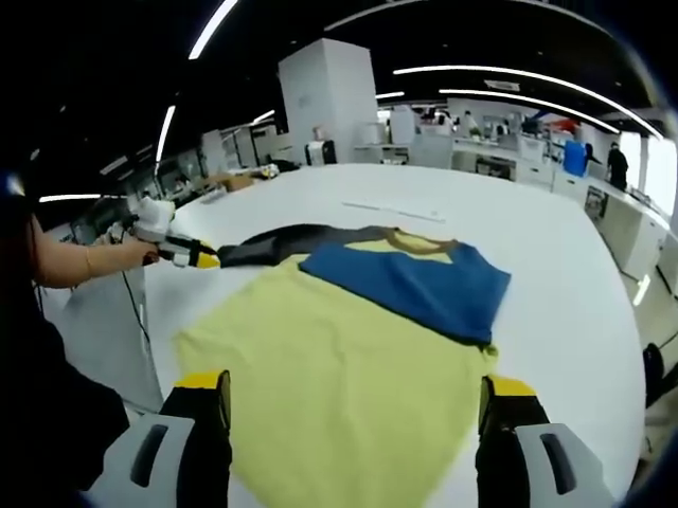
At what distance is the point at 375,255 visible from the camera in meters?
0.361

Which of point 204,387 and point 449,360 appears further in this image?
point 449,360

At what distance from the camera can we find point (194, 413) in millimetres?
59

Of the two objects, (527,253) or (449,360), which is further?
(527,253)

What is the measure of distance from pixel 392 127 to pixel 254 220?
2.234 meters

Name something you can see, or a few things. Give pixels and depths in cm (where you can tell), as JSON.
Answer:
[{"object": "plain white table", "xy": [594, 286]}, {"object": "colour-blocked garment", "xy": [350, 349], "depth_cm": 22.6}]

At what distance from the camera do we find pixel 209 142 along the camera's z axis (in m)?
4.048

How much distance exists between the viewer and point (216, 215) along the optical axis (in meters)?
0.797

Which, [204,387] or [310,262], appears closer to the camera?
[204,387]

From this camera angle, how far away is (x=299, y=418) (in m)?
0.167

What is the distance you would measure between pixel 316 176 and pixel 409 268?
36.09 inches

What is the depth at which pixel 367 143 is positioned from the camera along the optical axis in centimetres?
242.5

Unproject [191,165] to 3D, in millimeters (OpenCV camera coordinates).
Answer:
(-3850, -2591, 3959)

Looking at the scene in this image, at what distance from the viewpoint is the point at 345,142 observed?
2.599 m

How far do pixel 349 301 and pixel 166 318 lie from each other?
0.330 m

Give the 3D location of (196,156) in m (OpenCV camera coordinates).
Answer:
(-3.743, -2.837, 3.960)

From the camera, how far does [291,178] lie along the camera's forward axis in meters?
1.131

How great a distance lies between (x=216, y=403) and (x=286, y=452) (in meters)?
0.120
